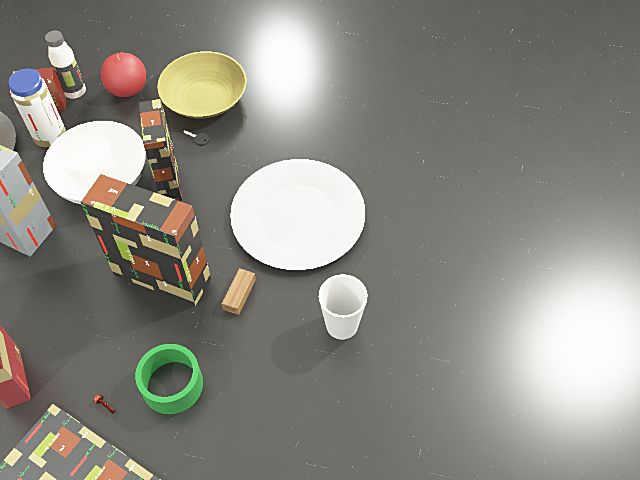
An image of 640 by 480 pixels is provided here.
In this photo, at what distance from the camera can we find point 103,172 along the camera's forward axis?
1405 millimetres

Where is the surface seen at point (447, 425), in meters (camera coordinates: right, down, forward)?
(0.188, 0.274, 1.148)

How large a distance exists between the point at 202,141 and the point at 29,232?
0.35m

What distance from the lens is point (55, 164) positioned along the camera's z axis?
137.6 centimetres

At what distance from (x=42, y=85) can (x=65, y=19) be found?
1.145 ft

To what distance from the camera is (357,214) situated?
133.8 cm

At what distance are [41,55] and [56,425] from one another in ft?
2.62

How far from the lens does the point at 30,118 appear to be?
136.9 cm

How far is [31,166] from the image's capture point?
1419 millimetres

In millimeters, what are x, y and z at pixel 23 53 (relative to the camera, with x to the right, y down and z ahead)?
(-600, -378, 1576)

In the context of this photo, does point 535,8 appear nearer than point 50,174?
No

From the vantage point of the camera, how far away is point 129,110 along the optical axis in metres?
1.49

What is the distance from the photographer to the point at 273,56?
1565 mm

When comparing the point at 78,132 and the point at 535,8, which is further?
the point at 535,8

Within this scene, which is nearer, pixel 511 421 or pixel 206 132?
pixel 511 421

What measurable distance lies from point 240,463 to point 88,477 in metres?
0.21

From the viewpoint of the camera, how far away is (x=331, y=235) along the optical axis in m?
1.32
